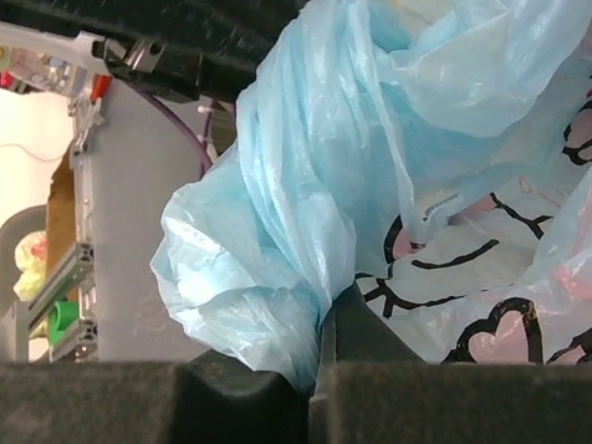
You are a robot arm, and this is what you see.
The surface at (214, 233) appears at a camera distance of 11 cm.
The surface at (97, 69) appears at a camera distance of 43 cm.
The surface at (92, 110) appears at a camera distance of 88 cm.
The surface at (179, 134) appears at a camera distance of 65 cm.
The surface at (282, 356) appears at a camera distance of 8 cm.
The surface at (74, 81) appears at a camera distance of 91 cm.
